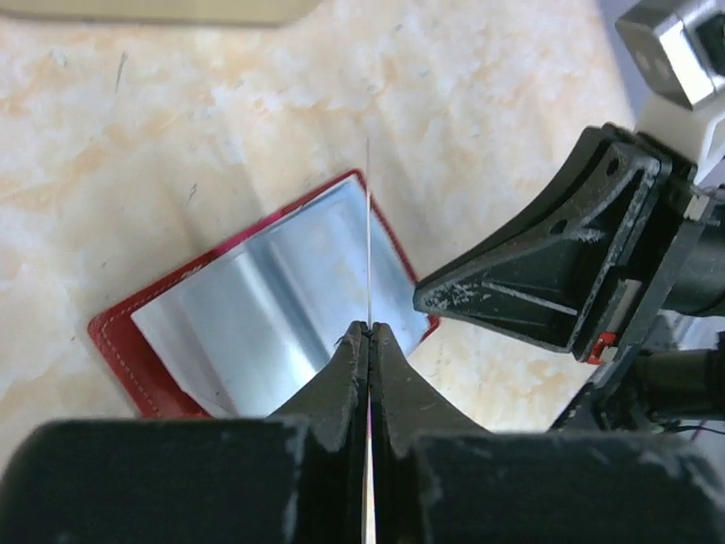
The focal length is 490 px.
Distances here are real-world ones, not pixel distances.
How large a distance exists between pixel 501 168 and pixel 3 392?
1.111 feet

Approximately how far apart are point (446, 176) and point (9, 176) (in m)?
0.25

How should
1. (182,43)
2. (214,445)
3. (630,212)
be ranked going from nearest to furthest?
(214,445), (630,212), (182,43)

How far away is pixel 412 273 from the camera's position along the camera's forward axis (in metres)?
0.29

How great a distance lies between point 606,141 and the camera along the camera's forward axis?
21.6 cm

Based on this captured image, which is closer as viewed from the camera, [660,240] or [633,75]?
[660,240]

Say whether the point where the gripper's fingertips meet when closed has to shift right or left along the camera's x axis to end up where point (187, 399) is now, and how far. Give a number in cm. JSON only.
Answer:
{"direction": "left", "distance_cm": 7.1}

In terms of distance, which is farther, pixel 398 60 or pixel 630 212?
pixel 398 60

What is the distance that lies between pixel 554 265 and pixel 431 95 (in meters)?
0.17

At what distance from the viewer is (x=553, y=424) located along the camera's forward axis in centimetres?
36.8

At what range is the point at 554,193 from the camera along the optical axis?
0.23m

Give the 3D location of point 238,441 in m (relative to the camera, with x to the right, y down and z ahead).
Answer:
(-0.008, 0.011, 0.033)

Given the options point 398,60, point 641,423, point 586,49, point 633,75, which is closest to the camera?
point 398,60

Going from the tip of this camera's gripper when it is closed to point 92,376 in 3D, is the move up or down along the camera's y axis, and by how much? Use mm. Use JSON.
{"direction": "down", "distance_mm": 19}

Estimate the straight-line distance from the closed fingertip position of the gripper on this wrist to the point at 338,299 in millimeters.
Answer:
92

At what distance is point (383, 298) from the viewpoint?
0.854 ft

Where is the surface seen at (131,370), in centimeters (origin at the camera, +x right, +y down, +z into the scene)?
(-8.6, 3.7, 18.4)

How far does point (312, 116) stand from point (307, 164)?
29 mm

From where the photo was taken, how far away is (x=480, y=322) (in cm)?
24.7

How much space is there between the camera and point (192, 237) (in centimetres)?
21.1

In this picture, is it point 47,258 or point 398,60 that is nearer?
point 47,258

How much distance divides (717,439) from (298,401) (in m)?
0.69

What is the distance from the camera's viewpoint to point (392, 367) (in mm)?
105

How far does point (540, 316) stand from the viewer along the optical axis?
245 mm

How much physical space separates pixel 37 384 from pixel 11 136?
8.8 centimetres

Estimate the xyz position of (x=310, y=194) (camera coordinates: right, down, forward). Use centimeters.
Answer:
(-2.7, -4.0, 25.6)

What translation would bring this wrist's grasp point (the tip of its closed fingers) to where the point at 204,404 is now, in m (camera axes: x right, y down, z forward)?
(-0.065, 0.033, 0.046)
